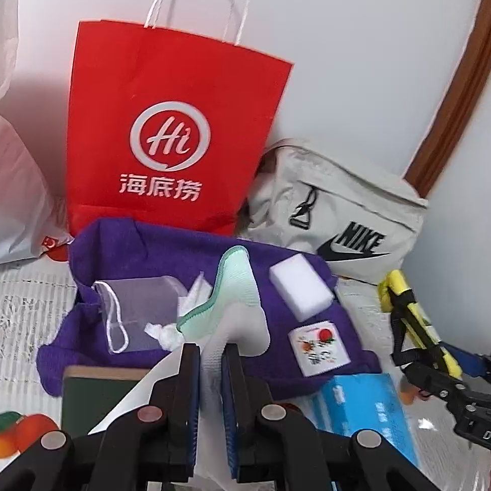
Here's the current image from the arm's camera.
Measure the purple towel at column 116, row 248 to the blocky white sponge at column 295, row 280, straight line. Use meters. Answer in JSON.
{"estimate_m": 0.230}
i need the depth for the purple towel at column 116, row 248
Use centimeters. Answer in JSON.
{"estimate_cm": 36.7}
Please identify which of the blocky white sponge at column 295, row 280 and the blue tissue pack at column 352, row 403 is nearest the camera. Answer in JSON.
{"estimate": "blue tissue pack"}
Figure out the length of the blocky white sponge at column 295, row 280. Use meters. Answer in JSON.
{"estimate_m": 0.084}
